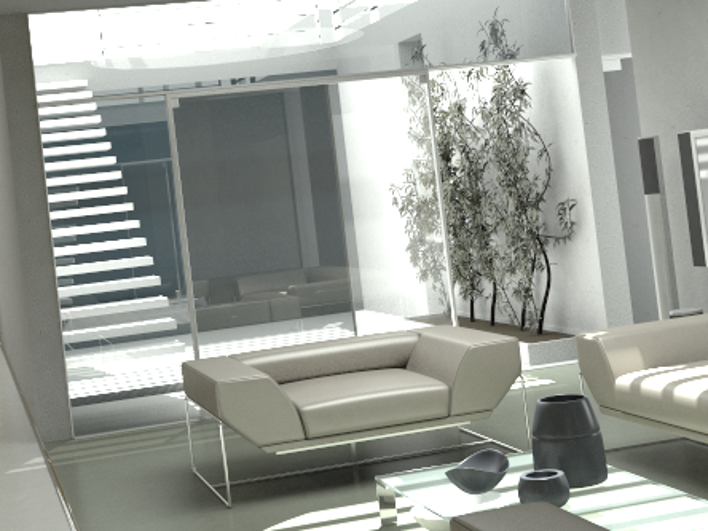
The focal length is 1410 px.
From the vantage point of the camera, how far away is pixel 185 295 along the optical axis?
912 centimetres

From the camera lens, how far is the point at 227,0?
9.14 m

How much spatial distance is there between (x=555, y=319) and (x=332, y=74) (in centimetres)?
275

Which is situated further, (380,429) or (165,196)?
(165,196)

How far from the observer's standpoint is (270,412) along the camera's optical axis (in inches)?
254

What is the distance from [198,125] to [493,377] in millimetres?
3195

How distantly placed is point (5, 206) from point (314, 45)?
2.94m

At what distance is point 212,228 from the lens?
912 cm

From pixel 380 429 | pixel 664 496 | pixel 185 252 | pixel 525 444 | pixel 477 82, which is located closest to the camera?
pixel 664 496

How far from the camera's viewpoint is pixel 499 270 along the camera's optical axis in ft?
35.6

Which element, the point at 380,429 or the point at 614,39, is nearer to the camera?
the point at 380,429

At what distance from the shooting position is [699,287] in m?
8.64

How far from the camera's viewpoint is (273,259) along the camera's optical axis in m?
9.23

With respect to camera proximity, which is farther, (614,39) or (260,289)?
(614,39)

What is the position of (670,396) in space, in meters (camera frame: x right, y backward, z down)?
(1.29, -5.86, 0.53)

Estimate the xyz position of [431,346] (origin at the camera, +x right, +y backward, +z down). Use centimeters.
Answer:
(39, -718, 40)

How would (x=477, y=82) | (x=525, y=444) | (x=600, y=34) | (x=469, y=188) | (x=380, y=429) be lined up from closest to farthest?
1. (x=380, y=429)
2. (x=525, y=444)
3. (x=600, y=34)
4. (x=477, y=82)
5. (x=469, y=188)

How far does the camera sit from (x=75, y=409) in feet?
29.4

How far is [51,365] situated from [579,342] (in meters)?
3.71

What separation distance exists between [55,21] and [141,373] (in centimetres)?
231

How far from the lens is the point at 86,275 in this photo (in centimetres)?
894

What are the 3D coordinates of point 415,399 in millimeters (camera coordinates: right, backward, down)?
(282, -6638, 616)

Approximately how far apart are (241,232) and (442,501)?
4216mm
